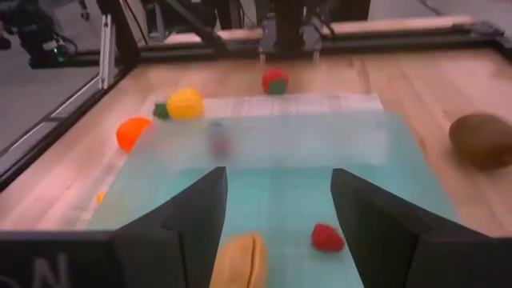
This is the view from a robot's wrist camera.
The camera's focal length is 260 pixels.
- Is the small red strawberry near x=328, y=242 sitting left or right of the fingertips? Reply in plain English.
- The small red strawberry near x=328, y=242 is positioned to the gripper's right.
- Is the brown kiwi near x=481, y=131 sitting left or right of the fingertips? Reply in plain English.
- The brown kiwi near x=481, y=131 is positioned to the gripper's right.
- From the fingertips, how far forward (along the gripper axis) is the small red strawberry near x=328, y=242? Reply in plain English.
- The approach depth from the fingertips to the small red strawberry near x=328, y=242 is about 2.9 in.
- For alignment with the small red strawberry near x=328, y=242, how much vertical motion in the tool frame does the gripper need? Reply in plain English.
- Measured in the wrist cam image, the small red strawberry near x=328, y=242's vertical distance from the end effector's aim line is 3.7 in down.
